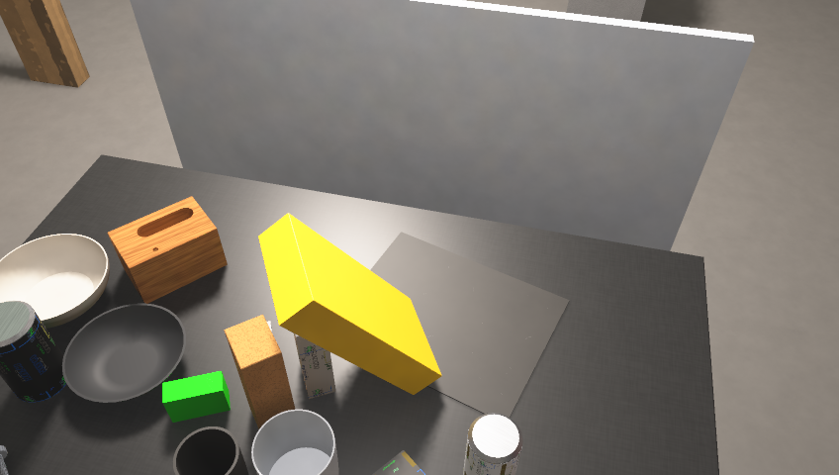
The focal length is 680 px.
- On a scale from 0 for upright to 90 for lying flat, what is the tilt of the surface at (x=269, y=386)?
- 0 deg
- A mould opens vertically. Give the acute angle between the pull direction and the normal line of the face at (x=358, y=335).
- 90 deg
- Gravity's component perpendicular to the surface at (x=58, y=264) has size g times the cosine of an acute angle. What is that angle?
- 37 deg
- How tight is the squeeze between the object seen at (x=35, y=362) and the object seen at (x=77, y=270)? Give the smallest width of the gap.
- 2.5 cm
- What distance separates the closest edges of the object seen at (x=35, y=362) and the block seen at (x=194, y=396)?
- 13.6 cm
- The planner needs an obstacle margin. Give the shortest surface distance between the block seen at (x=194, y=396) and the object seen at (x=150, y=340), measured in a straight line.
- 1.0 cm
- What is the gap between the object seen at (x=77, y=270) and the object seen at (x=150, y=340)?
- 2.2 cm
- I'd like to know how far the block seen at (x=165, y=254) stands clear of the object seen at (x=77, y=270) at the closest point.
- 1.2 cm
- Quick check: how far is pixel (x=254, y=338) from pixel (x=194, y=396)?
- 14.8 cm
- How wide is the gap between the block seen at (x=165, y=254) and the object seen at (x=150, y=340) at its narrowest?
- 2.4 cm
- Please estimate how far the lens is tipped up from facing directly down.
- 44 deg
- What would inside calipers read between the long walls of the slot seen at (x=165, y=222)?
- 2.5 cm
